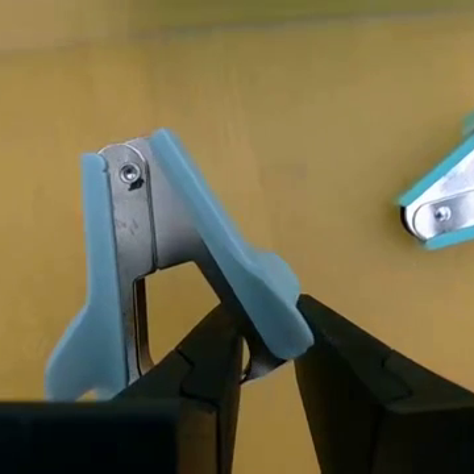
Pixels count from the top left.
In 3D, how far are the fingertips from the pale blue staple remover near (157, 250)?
36 mm in a straight line.
